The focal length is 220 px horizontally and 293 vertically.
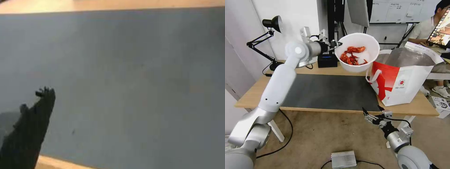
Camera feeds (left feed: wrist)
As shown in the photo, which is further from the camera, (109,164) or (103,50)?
(103,50)

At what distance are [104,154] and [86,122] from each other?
0.051 m

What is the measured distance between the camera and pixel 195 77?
0.296 metres

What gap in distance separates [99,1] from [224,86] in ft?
1.552

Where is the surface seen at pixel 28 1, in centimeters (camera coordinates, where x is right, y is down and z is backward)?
(-30.2, -22.7, -82.4)

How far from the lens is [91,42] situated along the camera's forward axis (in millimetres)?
440

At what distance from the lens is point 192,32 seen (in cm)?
39.6

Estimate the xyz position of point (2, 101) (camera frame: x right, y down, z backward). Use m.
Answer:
(-0.162, 0.019, -0.335)

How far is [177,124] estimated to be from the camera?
23.8cm

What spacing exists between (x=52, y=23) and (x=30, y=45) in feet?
0.350

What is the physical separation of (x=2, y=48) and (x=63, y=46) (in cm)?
14.6

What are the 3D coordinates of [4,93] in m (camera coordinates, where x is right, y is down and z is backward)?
(-0.167, 0.010, -0.350)

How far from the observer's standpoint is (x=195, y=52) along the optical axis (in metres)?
0.345

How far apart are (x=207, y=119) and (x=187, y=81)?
6.6 cm

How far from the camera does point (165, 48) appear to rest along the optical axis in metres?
0.372

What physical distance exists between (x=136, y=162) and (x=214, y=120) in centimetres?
9.6

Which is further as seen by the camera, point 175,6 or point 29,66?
point 175,6

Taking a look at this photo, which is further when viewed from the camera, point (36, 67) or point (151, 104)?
point (36, 67)

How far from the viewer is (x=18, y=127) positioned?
9.0 cm

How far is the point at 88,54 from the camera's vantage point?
0.404 m

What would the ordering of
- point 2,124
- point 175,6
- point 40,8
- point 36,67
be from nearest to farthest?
point 2,124 < point 36,67 < point 175,6 < point 40,8

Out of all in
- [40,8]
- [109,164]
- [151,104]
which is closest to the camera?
[109,164]

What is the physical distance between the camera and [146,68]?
0.333 metres
